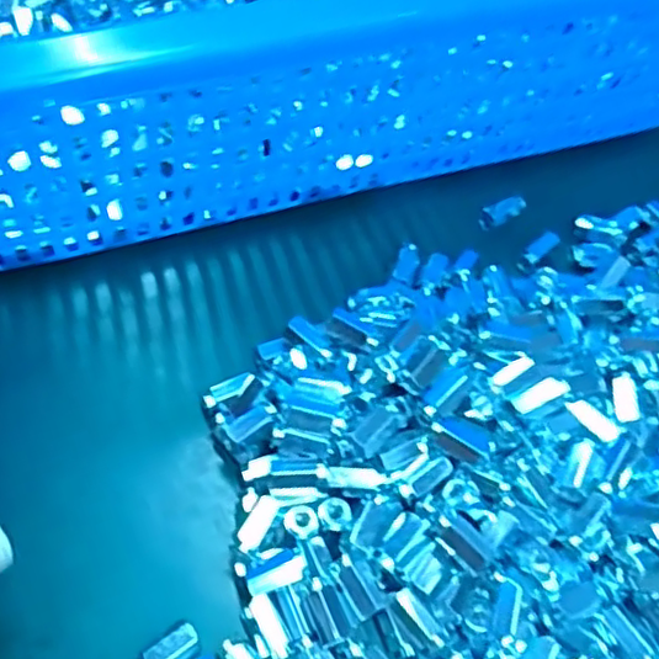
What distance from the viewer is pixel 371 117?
11.76 inches

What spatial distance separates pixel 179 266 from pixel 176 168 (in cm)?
7.0

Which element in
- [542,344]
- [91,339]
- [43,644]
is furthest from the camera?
[91,339]

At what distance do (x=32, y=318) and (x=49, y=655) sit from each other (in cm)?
14.2

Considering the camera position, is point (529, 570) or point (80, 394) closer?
point (529, 570)

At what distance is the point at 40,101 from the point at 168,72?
0.035 m

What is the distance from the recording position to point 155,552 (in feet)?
0.873

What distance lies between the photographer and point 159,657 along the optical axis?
23.8cm

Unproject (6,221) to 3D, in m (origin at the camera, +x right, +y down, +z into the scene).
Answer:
(-0.117, -0.039, 0.272)

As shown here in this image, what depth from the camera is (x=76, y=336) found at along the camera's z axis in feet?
1.089

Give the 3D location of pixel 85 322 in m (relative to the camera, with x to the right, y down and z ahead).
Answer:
(-0.108, -0.003, 0.333)

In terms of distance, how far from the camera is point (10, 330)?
31.9 centimetres

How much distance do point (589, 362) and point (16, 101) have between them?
224 millimetres

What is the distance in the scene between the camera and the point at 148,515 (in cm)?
27.5

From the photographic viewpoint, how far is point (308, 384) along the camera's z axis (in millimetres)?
286

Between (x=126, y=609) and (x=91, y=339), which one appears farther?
(x=91, y=339)

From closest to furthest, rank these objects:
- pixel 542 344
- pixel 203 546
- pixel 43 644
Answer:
1. pixel 43 644
2. pixel 203 546
3. pixel 542 344

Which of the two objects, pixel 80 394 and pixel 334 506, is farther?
pixel 80 394

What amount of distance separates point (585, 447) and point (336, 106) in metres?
0.155

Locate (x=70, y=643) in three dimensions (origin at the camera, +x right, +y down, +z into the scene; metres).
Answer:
(-0.086, 0.105, 0.244)

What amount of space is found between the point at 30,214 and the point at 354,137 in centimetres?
12.9

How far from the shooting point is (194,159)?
0.280 metres

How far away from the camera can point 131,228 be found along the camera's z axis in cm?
31.0
